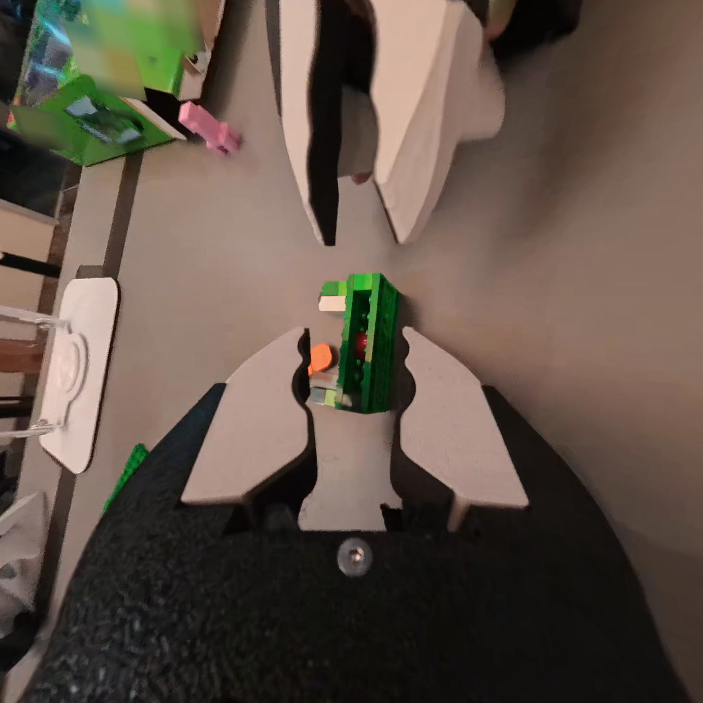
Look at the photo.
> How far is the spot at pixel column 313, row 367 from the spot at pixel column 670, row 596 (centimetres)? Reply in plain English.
Measured point to point, the spot at pixel column 313, row 367 and the spot at pixel column 670, row 596 are 17.1 cm apart.
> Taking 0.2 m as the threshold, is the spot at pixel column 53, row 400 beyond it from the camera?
Yep.
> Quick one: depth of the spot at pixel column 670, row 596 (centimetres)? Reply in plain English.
From where the picture was taken, the spot at pixel column 670, row 596 is about 10.0 cm away.
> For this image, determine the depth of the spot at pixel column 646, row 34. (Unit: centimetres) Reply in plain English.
The estimated depth of the spot at pixel column 646, row 34 from the camera is 12.1 cm.
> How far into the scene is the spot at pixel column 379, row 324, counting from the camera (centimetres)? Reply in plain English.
The spot at pixel column 379, row 324 appears at a camera distance of 13.8 cm.
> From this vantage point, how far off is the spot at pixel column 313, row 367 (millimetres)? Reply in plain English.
The distance between the lens and the spot at pixel column 313, row 367 is 181 mm.
